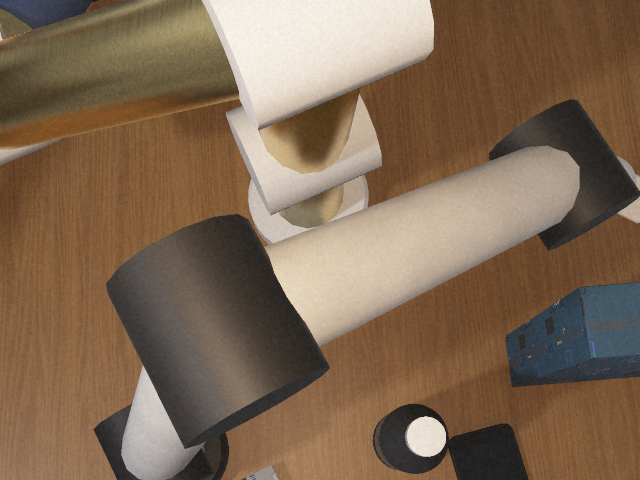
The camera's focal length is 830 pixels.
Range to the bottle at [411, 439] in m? roughly 0.638 metres
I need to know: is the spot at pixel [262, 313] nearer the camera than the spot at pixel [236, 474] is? yes
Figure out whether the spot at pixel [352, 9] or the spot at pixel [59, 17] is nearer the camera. the spot at pixel [352, 9]
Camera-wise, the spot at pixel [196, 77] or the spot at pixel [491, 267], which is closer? the spot at pixel [196, 77]
